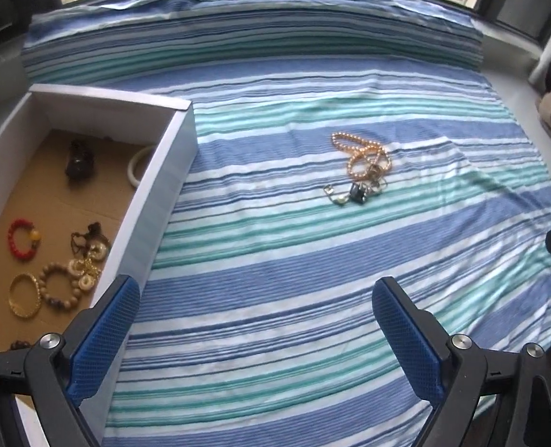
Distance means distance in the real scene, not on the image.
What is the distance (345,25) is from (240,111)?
31.6 cm

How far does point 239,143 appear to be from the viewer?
0.444m

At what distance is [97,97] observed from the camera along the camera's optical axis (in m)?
0.328

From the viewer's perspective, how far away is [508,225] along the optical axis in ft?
1.475

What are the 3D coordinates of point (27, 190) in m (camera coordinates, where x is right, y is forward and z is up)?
(-0.407, 0.360, 0.045)

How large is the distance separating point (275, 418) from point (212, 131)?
42.1 centimetres

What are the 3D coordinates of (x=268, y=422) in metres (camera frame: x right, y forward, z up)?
(-0.004, 0.295, -0.238)

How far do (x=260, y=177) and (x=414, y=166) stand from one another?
26.9cm

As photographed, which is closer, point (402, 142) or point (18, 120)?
point (18, 120)

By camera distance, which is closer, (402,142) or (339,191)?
(339,191)

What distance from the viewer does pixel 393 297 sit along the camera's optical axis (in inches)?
3.83

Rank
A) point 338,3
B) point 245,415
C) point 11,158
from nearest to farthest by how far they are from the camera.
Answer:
1. point 245,415
2. point 11,158
3. point 338,3

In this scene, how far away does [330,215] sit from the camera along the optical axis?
0.414 metres

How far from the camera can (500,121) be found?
1.900 feet

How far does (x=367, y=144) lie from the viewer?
474 millimetres

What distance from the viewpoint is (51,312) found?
30.0 centimetres

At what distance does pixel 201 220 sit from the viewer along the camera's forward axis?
38.8cm

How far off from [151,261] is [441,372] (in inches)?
13.60

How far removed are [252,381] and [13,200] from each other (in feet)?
1.514

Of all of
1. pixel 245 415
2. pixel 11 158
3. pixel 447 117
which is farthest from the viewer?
pixel 447 117

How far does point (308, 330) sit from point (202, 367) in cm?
13.4

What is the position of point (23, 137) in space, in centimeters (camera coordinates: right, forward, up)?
(-41.8, 34.6, 13.3)

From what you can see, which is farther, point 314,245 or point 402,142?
point 402,142
